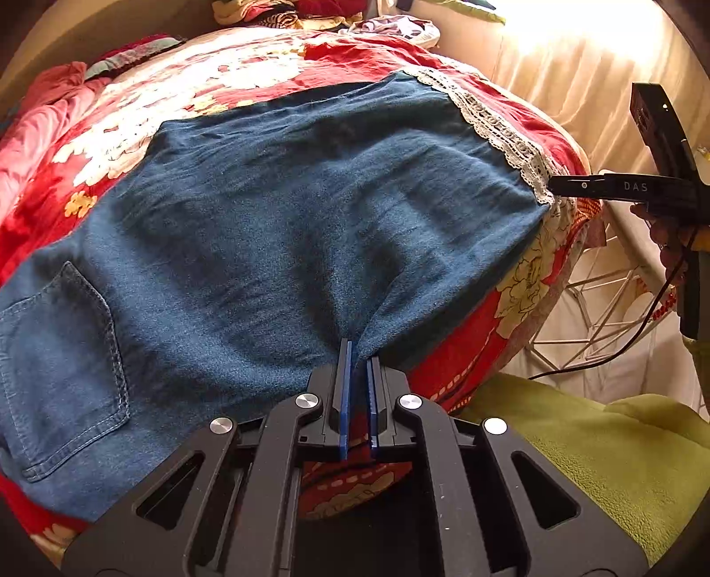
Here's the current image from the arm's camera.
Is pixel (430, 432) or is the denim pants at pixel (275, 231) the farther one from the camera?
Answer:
denim pants at pixel (275, 231)
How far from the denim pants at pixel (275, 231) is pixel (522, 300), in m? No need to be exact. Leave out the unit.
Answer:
0.19
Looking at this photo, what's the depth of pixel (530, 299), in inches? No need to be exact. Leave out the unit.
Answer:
8
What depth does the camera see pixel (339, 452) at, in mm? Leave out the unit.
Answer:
65
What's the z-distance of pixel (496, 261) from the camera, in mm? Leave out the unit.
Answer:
145
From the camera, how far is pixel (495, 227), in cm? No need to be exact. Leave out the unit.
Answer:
16
